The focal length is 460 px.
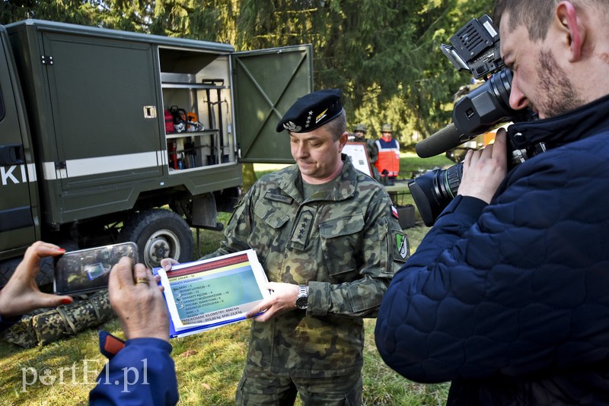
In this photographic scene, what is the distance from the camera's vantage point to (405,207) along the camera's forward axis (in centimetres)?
802

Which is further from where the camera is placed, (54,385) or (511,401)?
(54,385)

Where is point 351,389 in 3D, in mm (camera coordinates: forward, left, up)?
(2047, -206, -824)

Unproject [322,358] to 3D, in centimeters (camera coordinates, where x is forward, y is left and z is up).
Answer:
(199, -8, -67)

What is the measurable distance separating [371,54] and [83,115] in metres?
7.60

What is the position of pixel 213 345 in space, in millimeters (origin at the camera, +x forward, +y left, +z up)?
(3945, 773, -1213)

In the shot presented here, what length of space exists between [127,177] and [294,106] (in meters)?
3.14

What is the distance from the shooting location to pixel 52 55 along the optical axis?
13.1ft

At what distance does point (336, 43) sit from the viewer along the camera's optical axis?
995 cm

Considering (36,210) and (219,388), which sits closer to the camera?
(219,388)

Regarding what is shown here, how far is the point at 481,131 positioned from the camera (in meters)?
1.15

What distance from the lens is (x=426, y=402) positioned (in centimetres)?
307

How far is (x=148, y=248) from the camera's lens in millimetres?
5066

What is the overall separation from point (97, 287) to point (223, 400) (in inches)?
85.7

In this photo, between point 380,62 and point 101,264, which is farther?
point 380,62

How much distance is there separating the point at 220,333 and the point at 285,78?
337cm

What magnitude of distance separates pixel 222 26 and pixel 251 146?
3.88 metres

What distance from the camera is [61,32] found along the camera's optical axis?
4039 millimetres

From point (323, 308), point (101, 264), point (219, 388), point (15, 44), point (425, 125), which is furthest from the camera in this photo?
point (425, 125)

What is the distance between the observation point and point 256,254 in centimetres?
201

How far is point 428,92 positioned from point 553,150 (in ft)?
36.6

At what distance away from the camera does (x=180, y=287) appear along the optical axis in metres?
1.76

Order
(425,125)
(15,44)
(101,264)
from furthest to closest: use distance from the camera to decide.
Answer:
(425,125) → (15,44) → (101,264)
